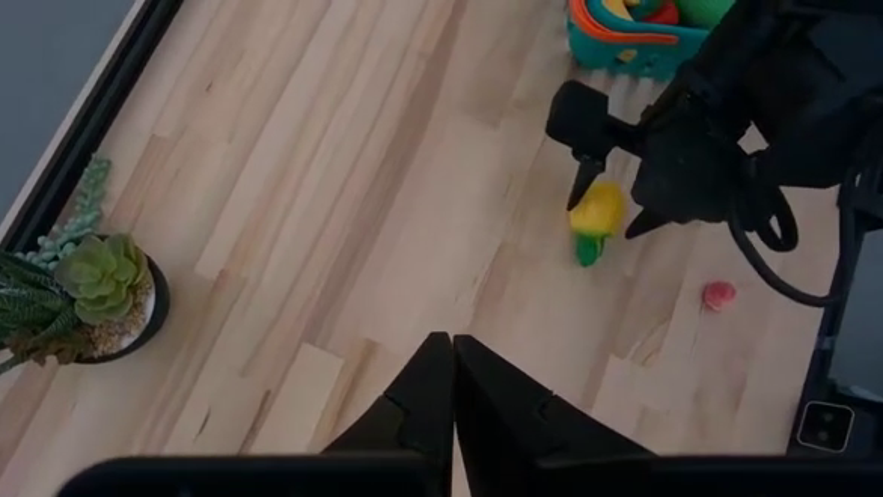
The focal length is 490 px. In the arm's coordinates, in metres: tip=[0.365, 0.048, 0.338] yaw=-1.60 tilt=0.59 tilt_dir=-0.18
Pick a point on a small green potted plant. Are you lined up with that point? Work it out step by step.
Small green potted plant: pixel (67, 303)
Where the gripper would land: (383, 383)
Error right in the image ≈ -0.239 m
Error up in the image ≈ 0.055 m
Image right, in the arm's axes = (cos(yaw), sin(yaw)) = (cos(-1.60), sin(-1.60)) = (-0.029, -1.000)
Image up, in the arm's axes = (-sin(yaw), cos(yaw)) = (1.000, -0.029)
Move = error right × image right + error up × image up = -0.239 × (-0.029, -1.000) + 0.055 × (1.000, -0.029) = (0.062, 0.237) m
New position = tip + move = (0.365, 0.048) + (0.062, 0.237) = (0.427, 0.285) m
Length of the move = √(0.062² + 0.237²) = 0.245 m
Lined up (within 0.02 m)? 0.245 ≥ 0.02, so no
